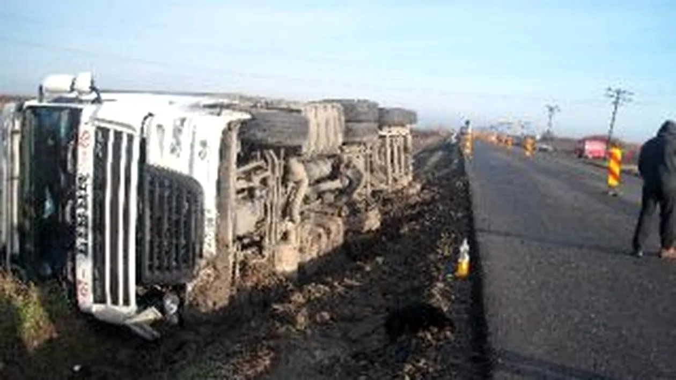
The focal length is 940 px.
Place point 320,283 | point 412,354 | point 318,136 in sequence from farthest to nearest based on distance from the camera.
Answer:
point 318,136 → point 320,283 → point 412,354

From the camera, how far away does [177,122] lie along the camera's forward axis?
345 inches

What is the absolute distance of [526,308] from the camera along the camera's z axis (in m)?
8.06

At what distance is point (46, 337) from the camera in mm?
8977

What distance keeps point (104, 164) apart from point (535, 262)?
187 inches

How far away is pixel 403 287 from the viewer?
990 centimetres

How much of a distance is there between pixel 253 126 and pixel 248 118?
19 centimetres

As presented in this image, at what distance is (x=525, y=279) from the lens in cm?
938

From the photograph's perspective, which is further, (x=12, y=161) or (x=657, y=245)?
(x=657, y=245)

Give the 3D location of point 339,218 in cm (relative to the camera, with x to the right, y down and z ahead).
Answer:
(2, 43, 1392)

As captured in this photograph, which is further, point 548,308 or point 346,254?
point 346,254

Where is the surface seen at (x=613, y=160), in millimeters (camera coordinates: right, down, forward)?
(6360, -681, 21797)

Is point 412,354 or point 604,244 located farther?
point 604,244

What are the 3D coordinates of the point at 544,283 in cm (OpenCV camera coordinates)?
(201, 91, 919)

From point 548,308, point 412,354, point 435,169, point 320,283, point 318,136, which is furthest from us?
point 435,169

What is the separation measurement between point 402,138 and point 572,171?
12.1 meters

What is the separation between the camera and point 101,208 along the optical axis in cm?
865

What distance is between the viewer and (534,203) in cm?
1711

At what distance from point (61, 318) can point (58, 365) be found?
1.72 feet

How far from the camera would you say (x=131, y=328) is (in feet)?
28.7

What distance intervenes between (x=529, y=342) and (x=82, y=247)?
424cm

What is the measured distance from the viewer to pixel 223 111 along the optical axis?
947 centimetres

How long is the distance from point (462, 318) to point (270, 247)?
3.07 metres
